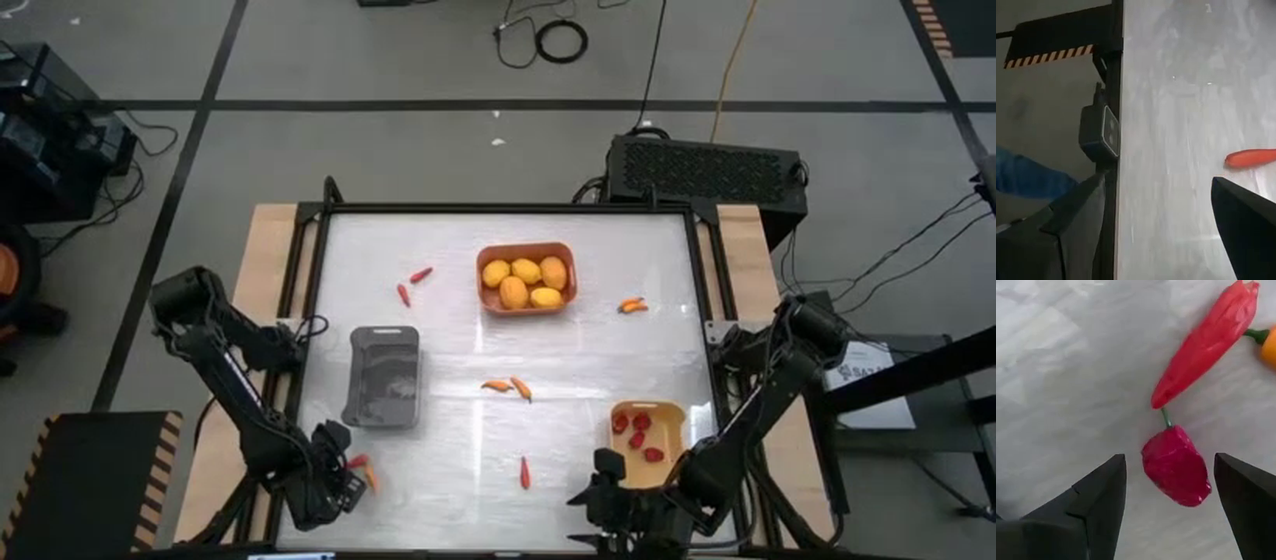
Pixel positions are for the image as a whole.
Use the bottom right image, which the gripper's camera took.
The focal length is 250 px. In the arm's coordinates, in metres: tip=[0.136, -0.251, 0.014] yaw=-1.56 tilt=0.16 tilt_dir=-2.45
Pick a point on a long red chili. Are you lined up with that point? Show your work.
Long red chili: pixel (1206, 342)
Where the gripper would land: (1168, 466)
Offset right in the picture ≈ 0.012 m
Offset up in the picture ≈ 0.051 m
Picture right, in the arm's axes = (cos(yaw), sin(yaw)) = (cos(-1.56), sin(-1.56)) = (0.011, -1.000)
Picture up, in the arm's axes = (-sin(yaw), cos(yaw)) = (1.000, 0.011)
Move = offset right * picture right + offset up * picture up = 0.012 * (0.011, -1.000) + 0.051 * (1.000, 0.011) = (0.051, -0.011) m
New position = tip + move = (0.136, -0.251) + (0.051, -0.011) = (0.187, -0.262) m
Distance to move = sqrt(0.051^2 + (-0.011)^2) = 0.052 m
Lined up (within 0.02 m)? 0.052 >= 0.02, so no
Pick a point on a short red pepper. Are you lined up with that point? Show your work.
Short red pepper: pixel (1175, 465)
Where the gripper would land: (1168, 466)
Offset right in the picture ≈ 0.001 m
Offset up in the picture ≈ 0.005 m
Picture right, in the arm's axes = (cos(yaw), sin(yaw)) = (cos(-1.56), sin(-1.56)) = (0.011, -1.000)
Picture up, in the arm's axes = (-sin(yaw), cos(yaw)) = (1.000, 0.011)
Move = offset right * picture right + offset up * picture up = 0.001 * (0.011, -1.000) + 0.005 * (1.000, 0.011) = (0.005, -0.001) m
New position = tip + move = (0.136, -0.251) + (0.005, -0.001) = (0.141, -0.252) m
Distance to move = sqrt(0.005^2 + (-0.001)^2) = 0.005 m
Lined up (within 0.02 m)? 0.005 < 0.02, so yes
